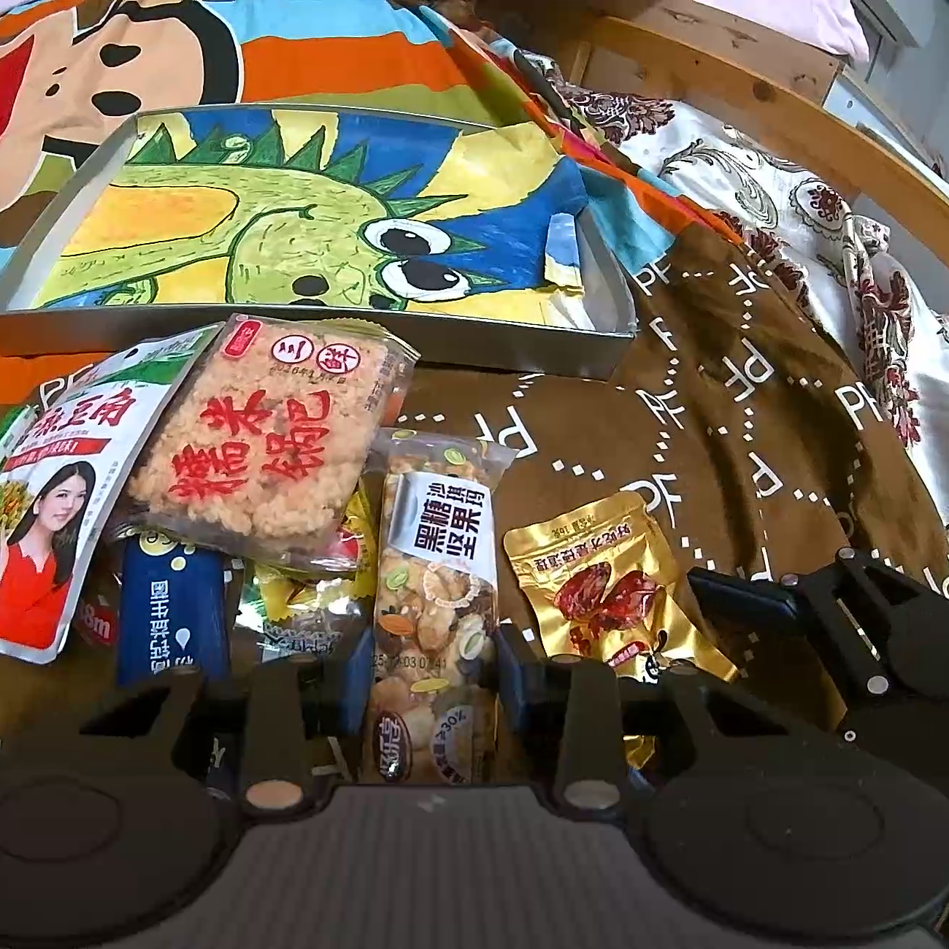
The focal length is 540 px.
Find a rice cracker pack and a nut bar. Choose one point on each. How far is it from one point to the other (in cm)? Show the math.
Rice cracker pack: at (260, 445), depth: about 16.8 cm
Nut bar: at (429, 584), depth: about 14.9 cm
Difference in the image plane: about 6.8 cm
Depth difference = 16.8 - 14.9 = 1.9 cm
Total distance = sqrt(difference in the image plane^2 + depth difference^2) = sqrt(6.8^2 + 1.9^2) = 7.1 cm
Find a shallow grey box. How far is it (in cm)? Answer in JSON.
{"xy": [314, 268], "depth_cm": 27.8}
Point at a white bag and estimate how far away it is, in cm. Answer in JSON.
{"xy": [36, 511], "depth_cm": 13.1}
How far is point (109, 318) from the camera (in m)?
0.211
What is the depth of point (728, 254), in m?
0.277
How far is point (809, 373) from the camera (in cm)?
23.0
